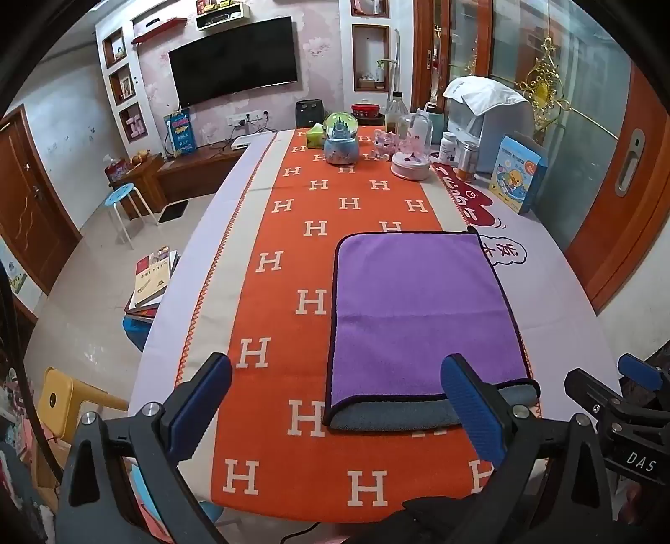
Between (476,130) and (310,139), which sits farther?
(310,139)

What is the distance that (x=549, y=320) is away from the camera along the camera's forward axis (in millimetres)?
335

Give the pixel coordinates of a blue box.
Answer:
[517,173]

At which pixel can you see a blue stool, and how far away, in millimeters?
(120, 195), 1442 millimeters

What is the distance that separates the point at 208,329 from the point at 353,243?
0.29 m

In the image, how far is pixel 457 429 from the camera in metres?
0.26

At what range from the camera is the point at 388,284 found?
396 millimetres

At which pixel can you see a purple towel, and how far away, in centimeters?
(423, 309), 36.4 centimeters

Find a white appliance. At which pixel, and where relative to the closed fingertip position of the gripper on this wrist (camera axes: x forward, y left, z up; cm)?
[490, 121], offset (37.6, -43.1, 47.9)

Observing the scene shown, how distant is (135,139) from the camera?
1.73 m

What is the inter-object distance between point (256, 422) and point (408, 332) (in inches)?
9.23

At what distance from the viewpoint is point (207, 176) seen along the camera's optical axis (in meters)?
1.90

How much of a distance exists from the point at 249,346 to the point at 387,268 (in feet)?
0.81

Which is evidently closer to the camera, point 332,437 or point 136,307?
point 332,437

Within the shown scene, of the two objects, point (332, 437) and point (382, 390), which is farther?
point (382, 390)

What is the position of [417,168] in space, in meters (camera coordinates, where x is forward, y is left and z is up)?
(0.584, -0.213, 0.293)

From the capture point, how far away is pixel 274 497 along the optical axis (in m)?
0.21

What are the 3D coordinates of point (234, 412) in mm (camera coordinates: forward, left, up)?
(283, 127, -165)

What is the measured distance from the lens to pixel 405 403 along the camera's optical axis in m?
0.27

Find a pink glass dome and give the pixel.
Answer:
(413, 154)

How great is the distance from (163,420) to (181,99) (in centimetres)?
264.0

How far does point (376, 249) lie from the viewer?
1.460 feet

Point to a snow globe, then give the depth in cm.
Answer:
[341,139], 62.3 cm
